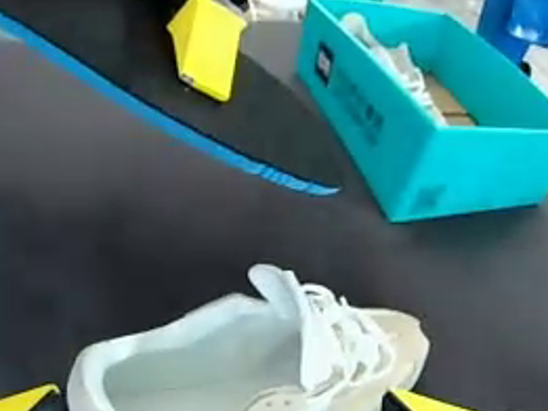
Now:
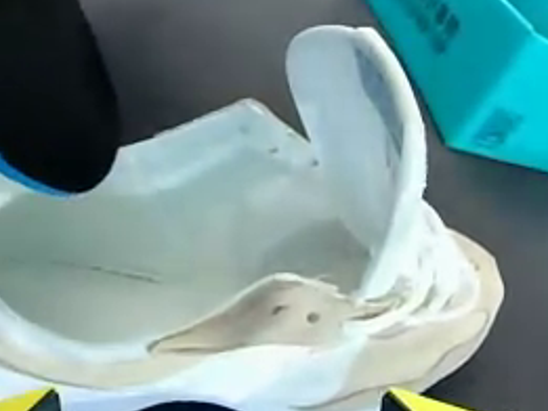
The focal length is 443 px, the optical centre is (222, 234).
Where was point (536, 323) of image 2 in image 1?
[478, 345]
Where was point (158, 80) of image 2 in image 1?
[164, 231]
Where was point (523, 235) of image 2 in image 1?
[463, 277]
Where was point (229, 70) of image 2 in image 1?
[213, 207]
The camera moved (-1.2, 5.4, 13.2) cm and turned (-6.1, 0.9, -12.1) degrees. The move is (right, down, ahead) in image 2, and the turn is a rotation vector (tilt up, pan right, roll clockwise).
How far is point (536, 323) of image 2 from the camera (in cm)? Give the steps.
Same point in image 1: (478, 345)
Lens distortion: too large to triangulate
Depth by eye ≈ 27.5 cm
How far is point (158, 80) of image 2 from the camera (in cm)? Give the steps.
Same point in image 1: (164, 231)
Lens distortion: too large to triangulate
Depth by eye ≈ 33.0 cm
